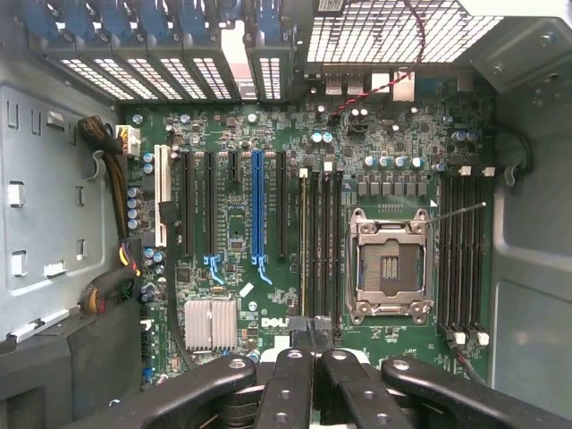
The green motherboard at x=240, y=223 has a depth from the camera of 310 millimetres.
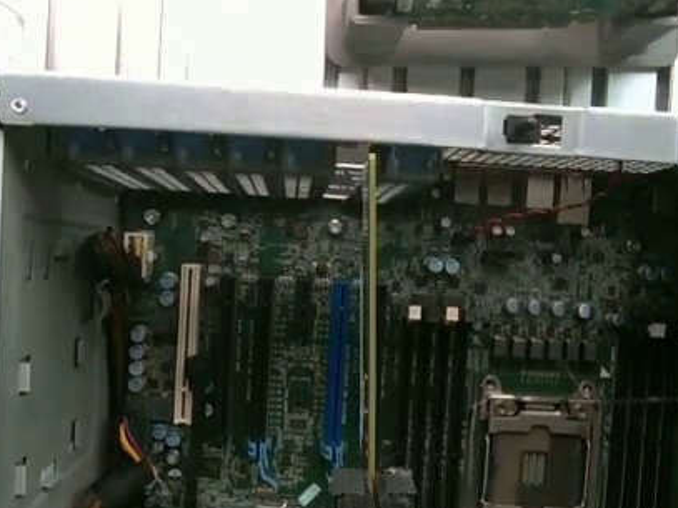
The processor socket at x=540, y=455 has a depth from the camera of 366 millimetres.
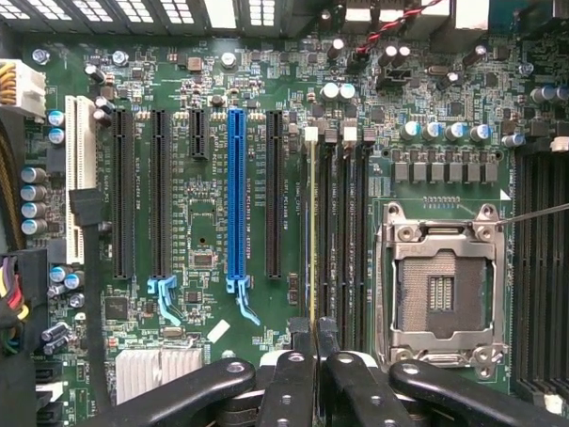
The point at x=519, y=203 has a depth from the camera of 210 millimetres.
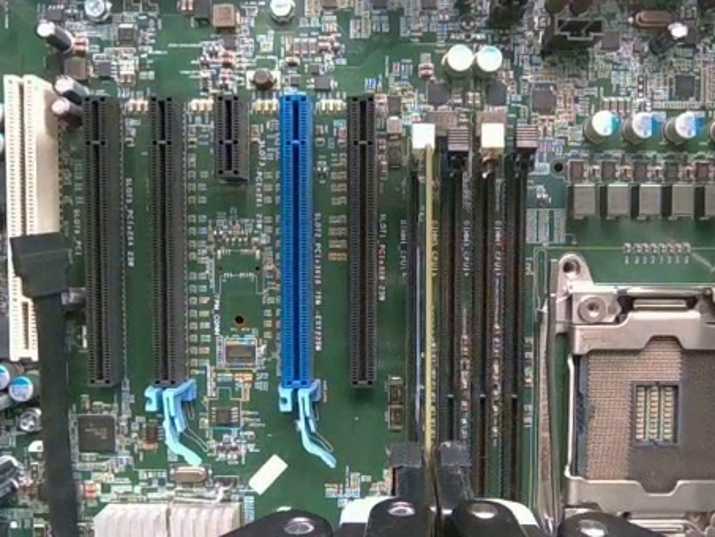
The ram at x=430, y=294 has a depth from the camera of 191 millimetres.
